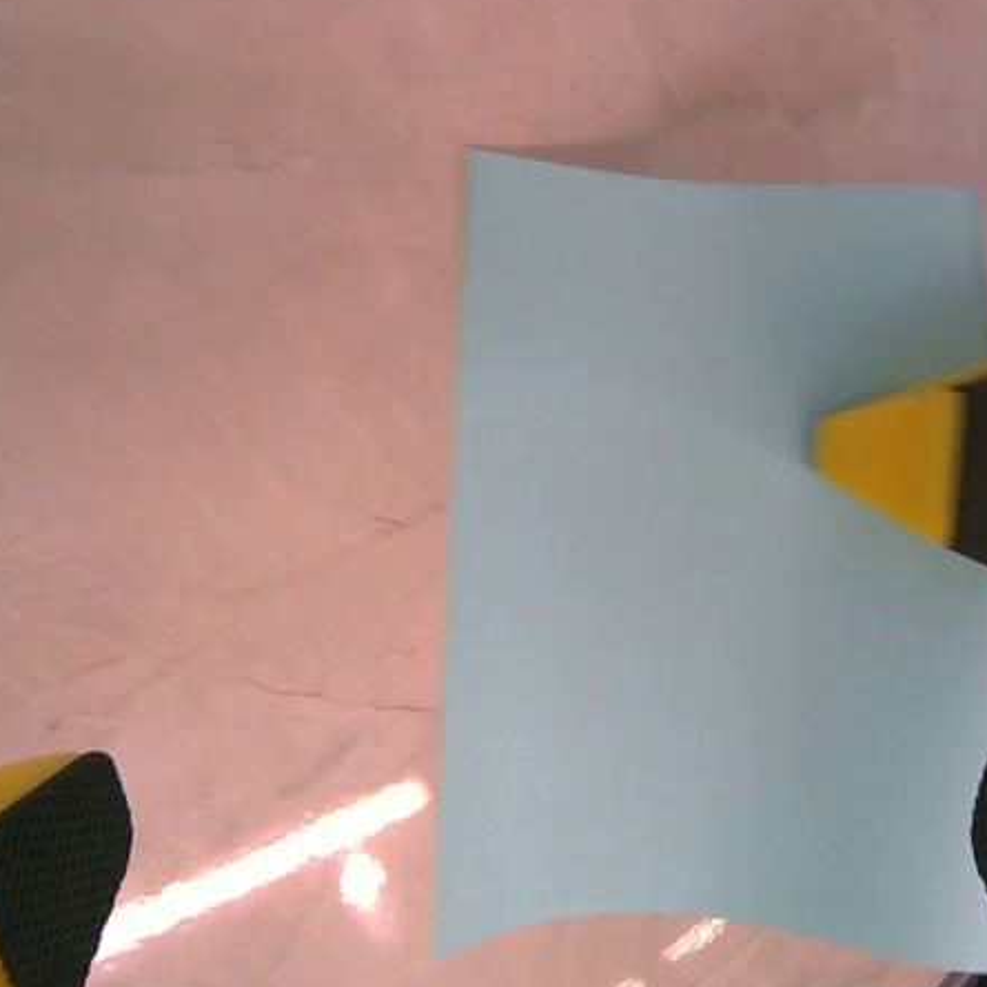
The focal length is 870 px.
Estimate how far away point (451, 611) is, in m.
0.204
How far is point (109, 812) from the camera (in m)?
0.090
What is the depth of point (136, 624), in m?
0.156
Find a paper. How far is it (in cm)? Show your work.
Pixel: (733, 697)
Endpoints: (727, 916), (759, 187)
Apparent size = sqrt((759 - 727)^2 + (916 - 187)^2) = 730 px
Physical size: about 19.5 cm
Depth = focal length * physical size / apparent size = 870 * 19.5 / 730 = 23.2 cm
